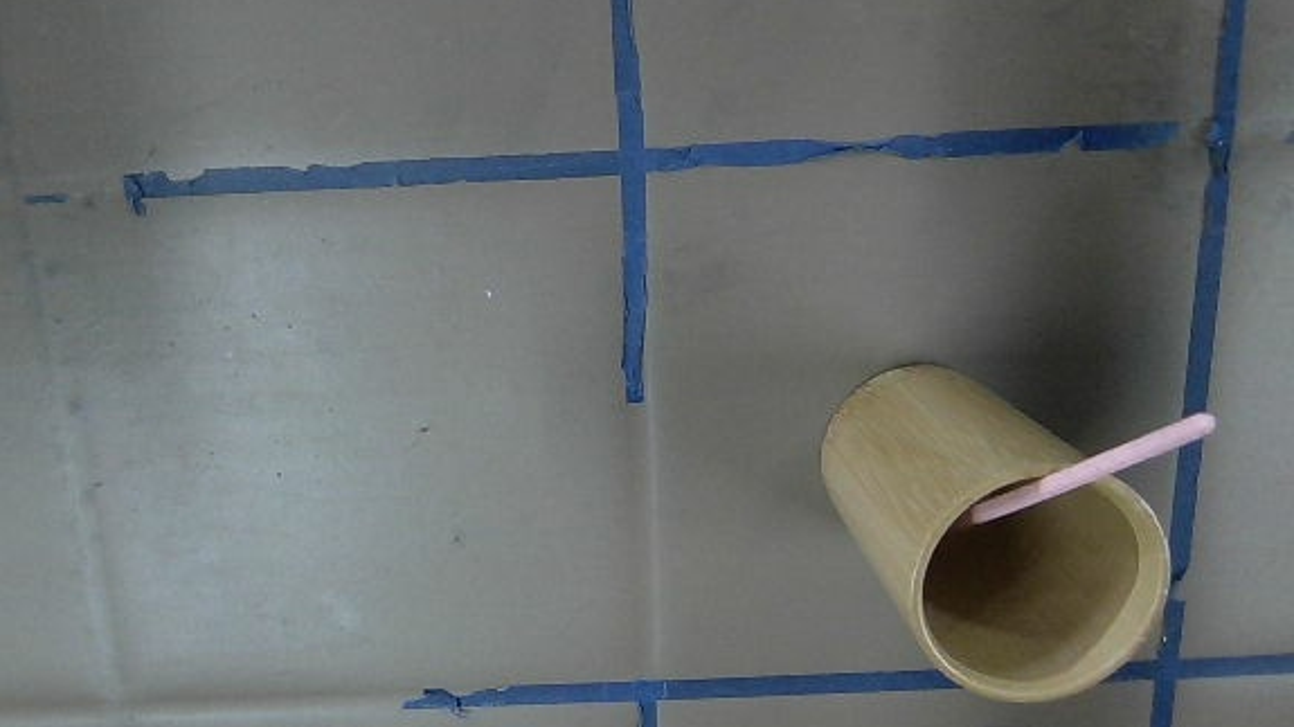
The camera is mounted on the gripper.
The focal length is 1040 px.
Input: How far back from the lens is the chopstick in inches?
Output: roughly 12.2 inches
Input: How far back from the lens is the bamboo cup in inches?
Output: roughly 16.2 inches
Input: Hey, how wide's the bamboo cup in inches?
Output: roughly 3.3 inches
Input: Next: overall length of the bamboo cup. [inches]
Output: roughly 5.7 inches
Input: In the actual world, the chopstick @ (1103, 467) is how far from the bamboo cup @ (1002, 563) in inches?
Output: roughly 4.4 inches
